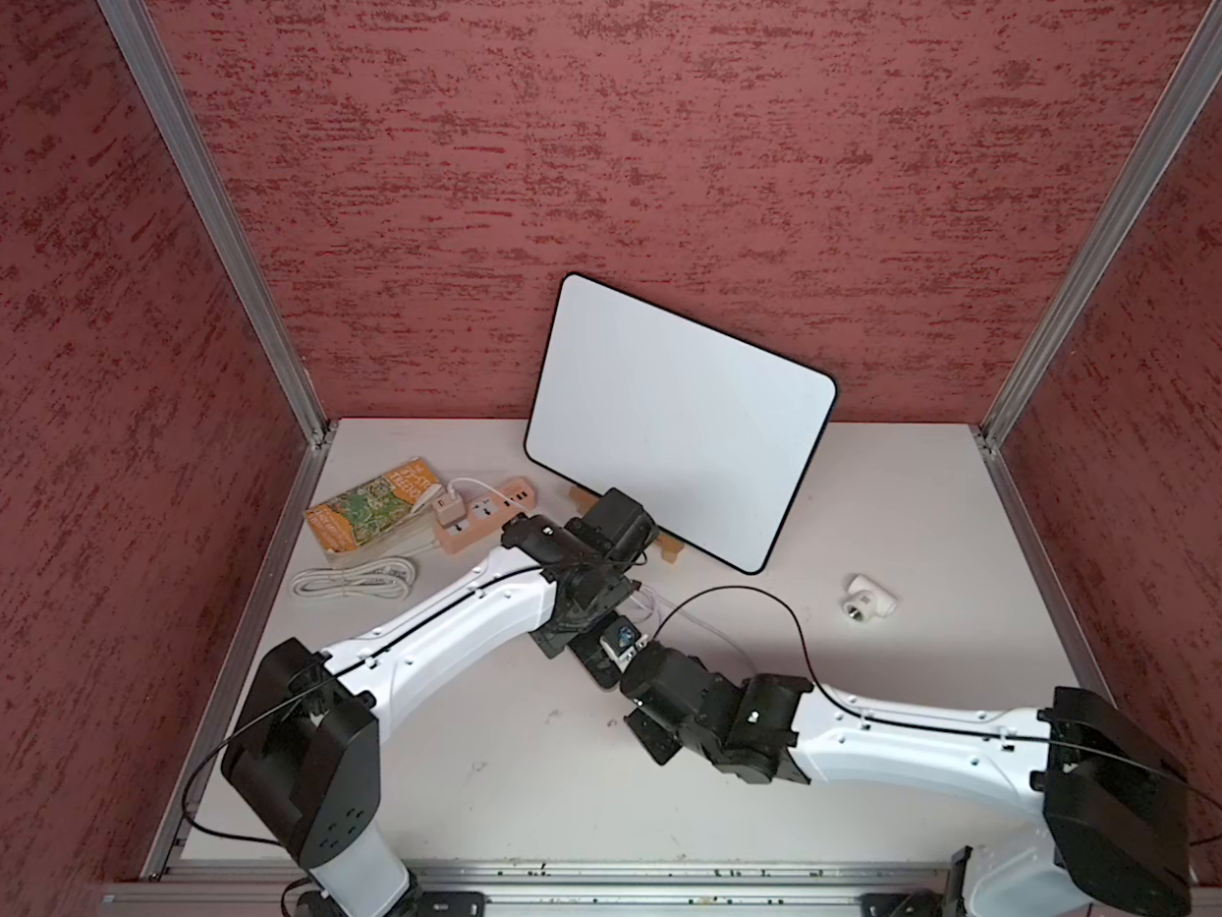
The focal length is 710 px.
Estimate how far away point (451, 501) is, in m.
1.03
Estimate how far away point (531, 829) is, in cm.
82.5
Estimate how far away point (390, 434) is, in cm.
122.6
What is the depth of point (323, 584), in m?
1.01
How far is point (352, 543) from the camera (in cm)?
103.6
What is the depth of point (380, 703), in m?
0.45
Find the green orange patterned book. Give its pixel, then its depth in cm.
(393, 513), 107.6 cm
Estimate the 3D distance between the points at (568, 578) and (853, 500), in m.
0.70
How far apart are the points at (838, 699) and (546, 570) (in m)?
0.25
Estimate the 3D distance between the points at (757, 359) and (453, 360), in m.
0.53
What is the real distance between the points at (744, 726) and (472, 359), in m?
0.79
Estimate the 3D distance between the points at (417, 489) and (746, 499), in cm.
51.0
